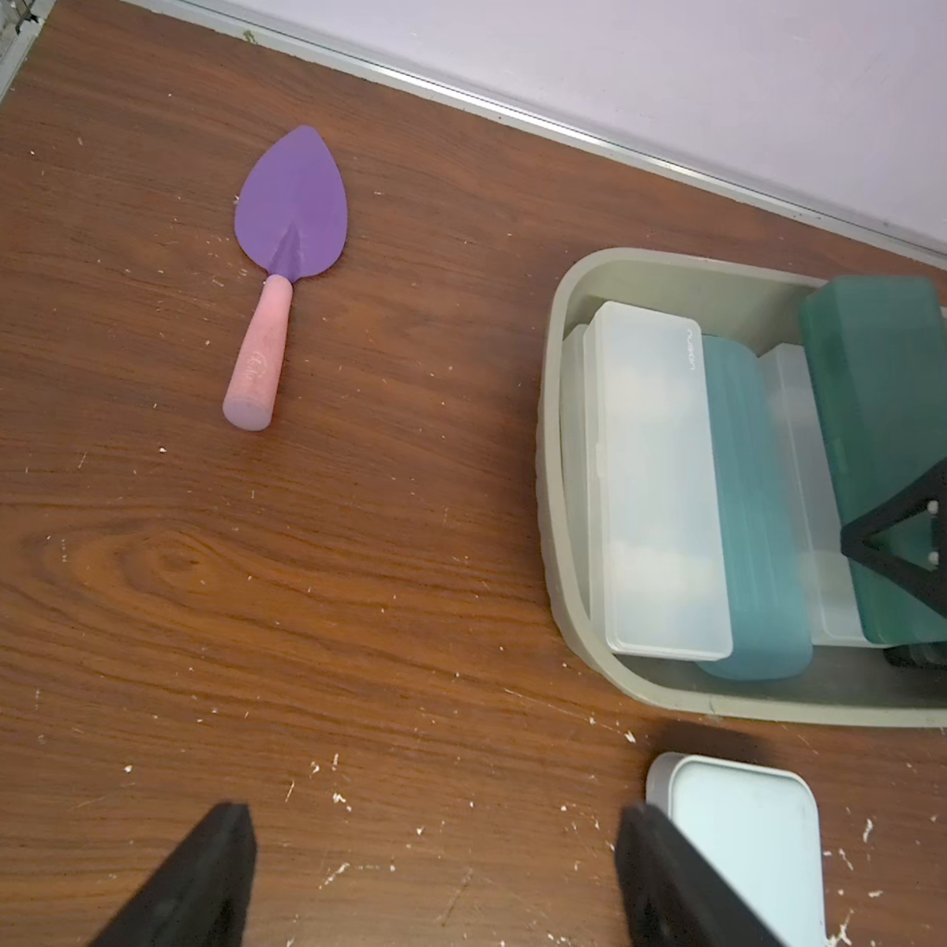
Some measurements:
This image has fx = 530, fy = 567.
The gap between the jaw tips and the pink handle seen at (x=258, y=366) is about 259 millimeters.
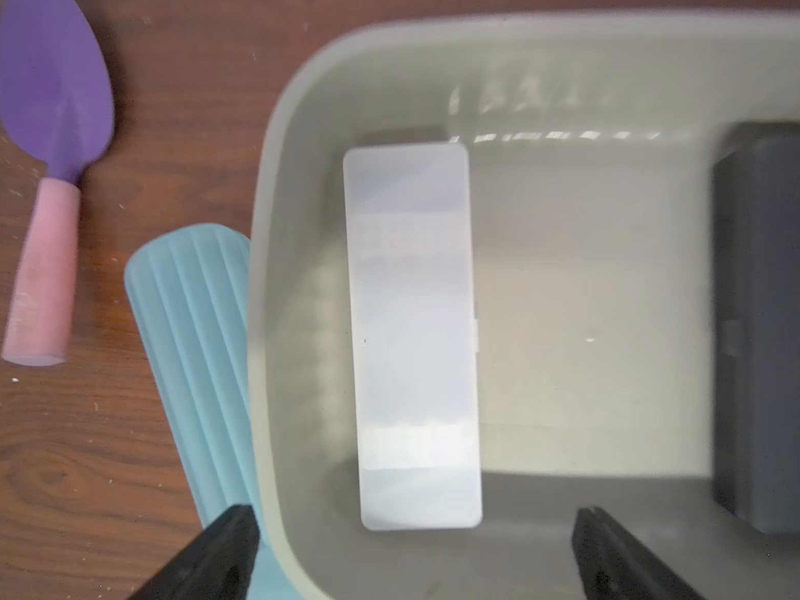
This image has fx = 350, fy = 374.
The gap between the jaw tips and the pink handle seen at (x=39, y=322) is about 234 millimeters.
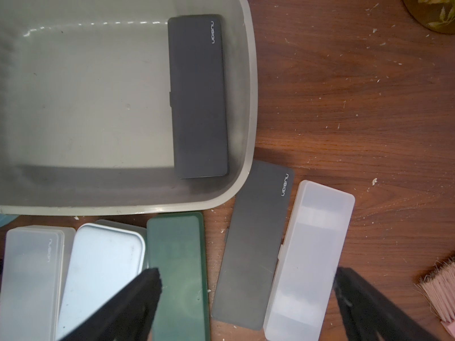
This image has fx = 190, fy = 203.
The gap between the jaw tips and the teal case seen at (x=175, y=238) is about 171 millimeters.
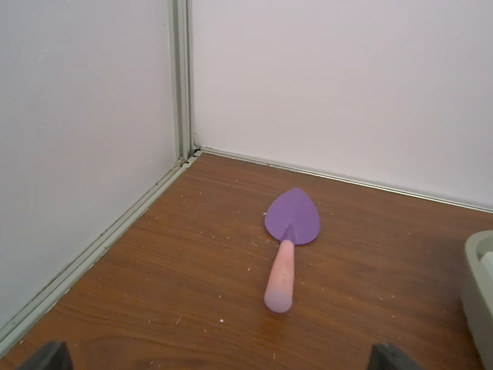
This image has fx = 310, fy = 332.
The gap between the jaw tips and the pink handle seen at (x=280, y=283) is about 213 millimeters.
